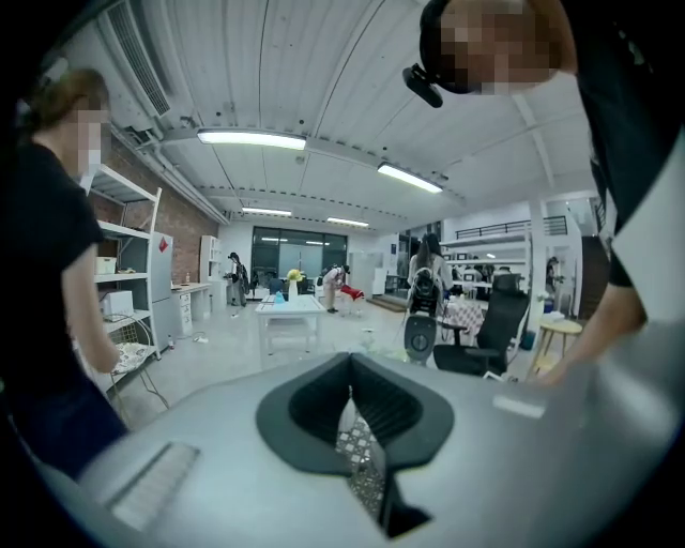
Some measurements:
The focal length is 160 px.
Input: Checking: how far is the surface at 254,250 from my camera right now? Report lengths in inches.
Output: 174.4 in
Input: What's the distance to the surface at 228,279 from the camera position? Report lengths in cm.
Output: 400.3 cm
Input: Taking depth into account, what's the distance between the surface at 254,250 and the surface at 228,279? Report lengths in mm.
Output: 1130 mm
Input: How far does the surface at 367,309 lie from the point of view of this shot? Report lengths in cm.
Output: 453.0 cm
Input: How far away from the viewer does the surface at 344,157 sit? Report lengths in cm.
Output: 189.2 cm
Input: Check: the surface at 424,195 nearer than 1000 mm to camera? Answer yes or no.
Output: no
